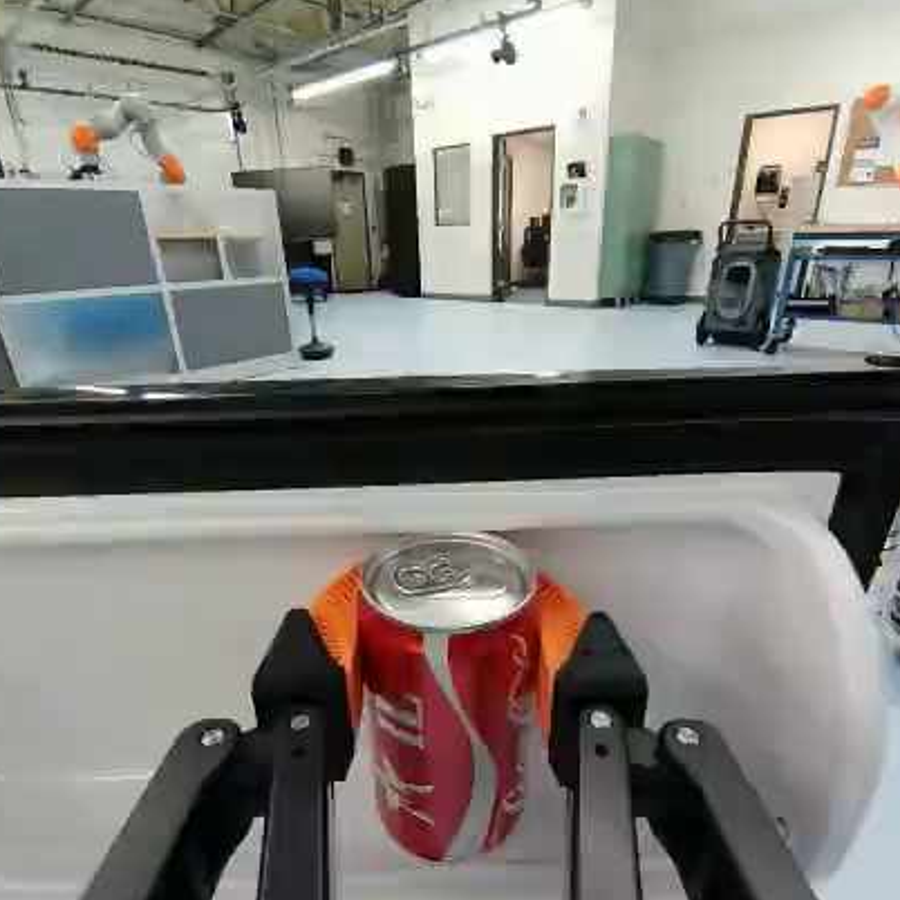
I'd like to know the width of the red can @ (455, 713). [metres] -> 0.046
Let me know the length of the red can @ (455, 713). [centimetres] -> 9.7
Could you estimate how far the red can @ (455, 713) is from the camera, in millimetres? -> 143
